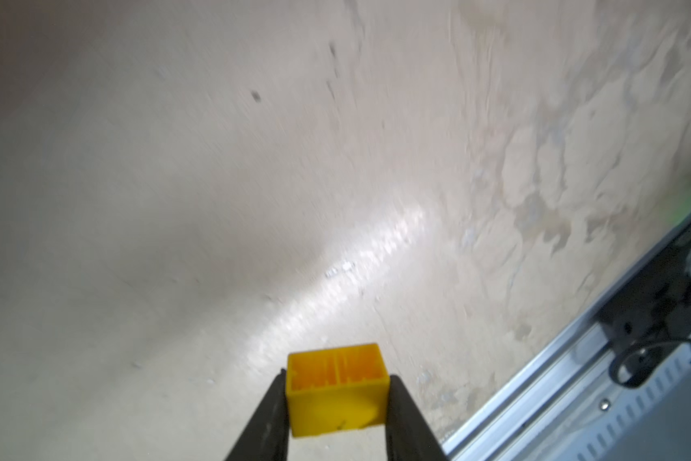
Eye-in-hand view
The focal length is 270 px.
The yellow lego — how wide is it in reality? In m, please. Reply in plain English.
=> It's about 0.031 m across.
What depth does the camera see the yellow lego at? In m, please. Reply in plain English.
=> The yellow lego sits about 0.081 m away.
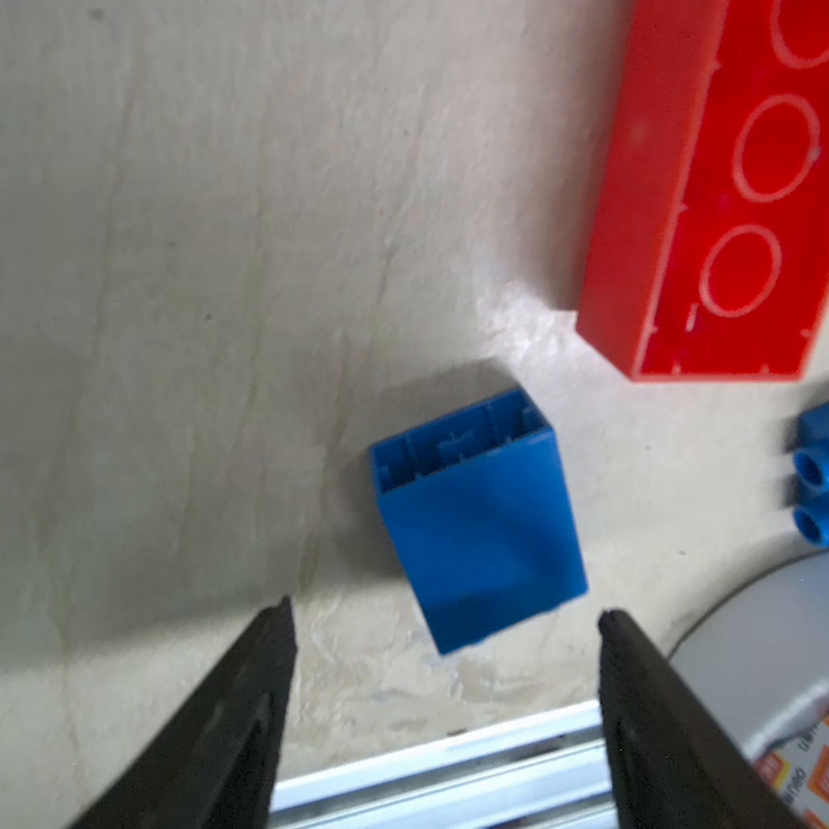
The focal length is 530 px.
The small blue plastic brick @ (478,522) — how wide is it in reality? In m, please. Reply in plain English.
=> It's about 0.032 m across.
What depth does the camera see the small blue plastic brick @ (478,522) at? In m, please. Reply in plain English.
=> The small blue plastic brick @ (478,522) sits about 0.093 m away.
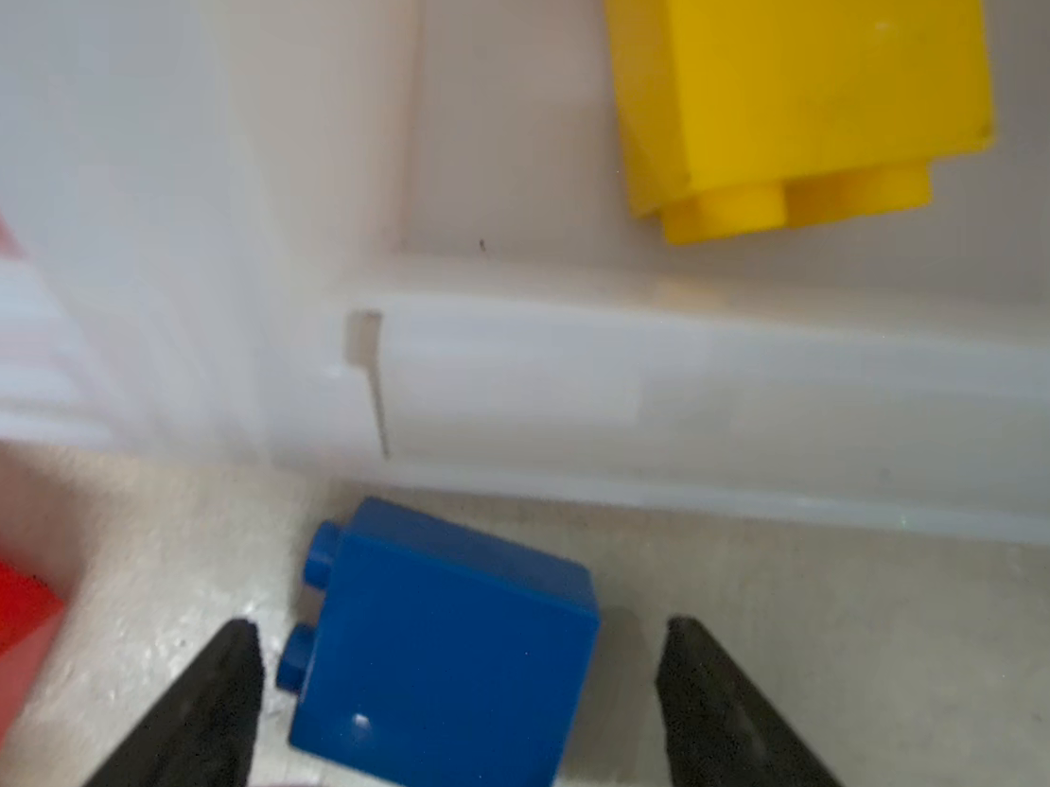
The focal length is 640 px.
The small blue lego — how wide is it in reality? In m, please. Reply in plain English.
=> It's about 0.039 m across.
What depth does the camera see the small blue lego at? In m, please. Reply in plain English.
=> The small blue lego sits about 0.092 m away.
